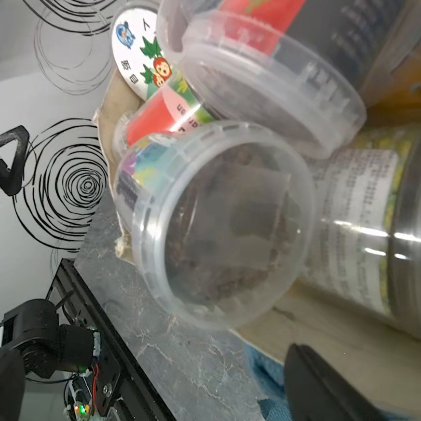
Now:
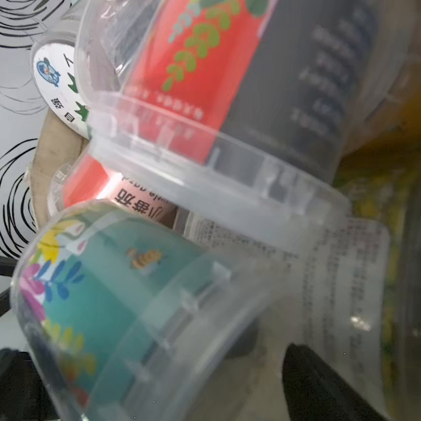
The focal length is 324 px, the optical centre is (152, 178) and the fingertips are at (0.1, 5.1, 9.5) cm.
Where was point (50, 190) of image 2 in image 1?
[115, 130]
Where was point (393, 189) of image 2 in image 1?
[406, 131]
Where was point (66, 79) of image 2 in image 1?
[140, 42]
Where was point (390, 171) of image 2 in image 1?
[407, 123]
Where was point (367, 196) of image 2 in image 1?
[385, 137]
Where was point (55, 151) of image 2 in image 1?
[118, 104]
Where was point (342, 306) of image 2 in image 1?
[355, 210]
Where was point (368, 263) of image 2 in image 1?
[379, 178]
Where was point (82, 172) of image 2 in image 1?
[145, 114]
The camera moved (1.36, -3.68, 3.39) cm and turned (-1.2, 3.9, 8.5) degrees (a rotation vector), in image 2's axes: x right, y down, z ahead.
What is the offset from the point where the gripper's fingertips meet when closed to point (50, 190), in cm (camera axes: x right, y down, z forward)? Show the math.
Same point in image 1: (115, 130)
Lens distortion: small, but non-square pixels can throw off triangulation
Estimated depth ≈ 18.5 cm
Right of the camera = (x - centre x) × depth / focal length = (50 - 152) × 18.5 / 324 = -5.8 cm
Down from the camera = (y - centre y) × depth / focal length = (190 - 178) × 18.5 / 324 = 0.7 cm
Offset = (right, down, depth) - fingertips = (-5.8, 0.7, 18.5) - (0.1, 5.1, 9.5) = (-5.9, -4.4, 9.0) cm
If I closed now, would that point be between the fingertips? no
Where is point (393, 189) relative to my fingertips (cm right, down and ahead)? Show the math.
Same point in image 1: (406, 131)
Lens distortion: small
With the camera's turn undone = (406, 131) rotated by (1.2, -3.9, -8.5) degrees = (364, 93)
Parallax in y = 93 - 189 = -96 px
Pixels from centre = 93 - 178 = -85 px
Depth = (focal length × move down - pixels from centre × move ahead) / parallax = (324 × (-3.68) - (-85) × 3.39) / (-96) = (-1192.32 - (-288.15)) / (-96) = -904.17 / (-96) = 9.4 cm
Right of the camera = (x - centre x) × depth / focal length = (393 - 152) × 9.4 / 324 = 7.0 cm
Down from the camera = (y - centre y) × depth / focal length = (189 - 178) × 9.4 / 324 = 0.3 cm
Offset = (right, down, depth) - fingertips = (7.0, 0.3, 9.4) - (0.1, 5.1, 9.5) = (6.9, -4.8, -0.1) cm
If I closed now, would that point be between the fingertips? no
